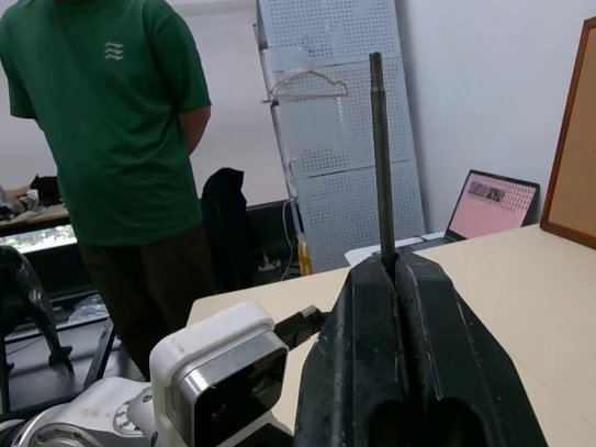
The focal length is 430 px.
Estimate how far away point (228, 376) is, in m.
0.149
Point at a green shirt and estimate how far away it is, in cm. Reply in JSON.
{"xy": [111, 130], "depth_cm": 101.5}
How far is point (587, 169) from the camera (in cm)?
72.2
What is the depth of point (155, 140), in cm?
106.2
